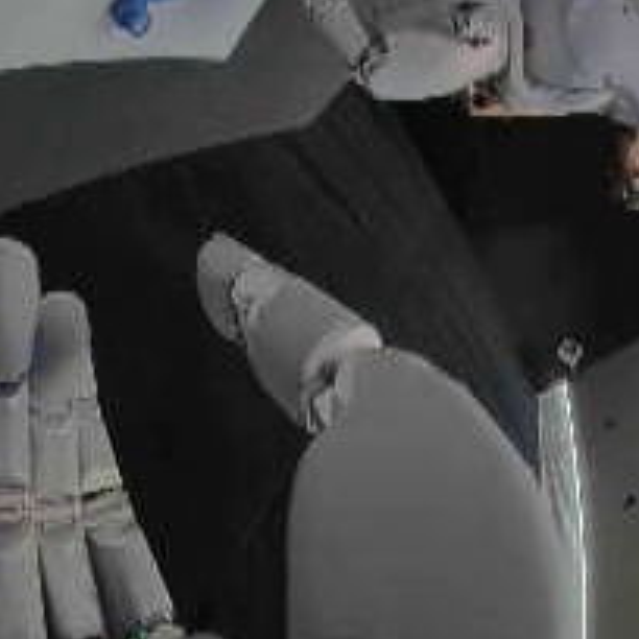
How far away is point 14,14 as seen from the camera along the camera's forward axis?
15.5cm

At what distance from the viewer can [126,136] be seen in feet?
1.16

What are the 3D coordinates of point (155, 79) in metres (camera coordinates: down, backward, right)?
(-0.169, -0.323, -0.129)

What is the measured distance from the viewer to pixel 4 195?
0.25m

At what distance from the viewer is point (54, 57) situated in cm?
20.3

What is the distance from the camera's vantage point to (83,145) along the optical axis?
0.996 feet

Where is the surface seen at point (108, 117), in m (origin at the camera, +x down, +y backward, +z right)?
(-0.140, -0.305, -0.164)

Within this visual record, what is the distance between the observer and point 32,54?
0.609ft

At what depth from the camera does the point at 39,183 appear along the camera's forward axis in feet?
0.94

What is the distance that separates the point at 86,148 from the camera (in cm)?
31.1

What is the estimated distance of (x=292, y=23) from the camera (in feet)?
1.44
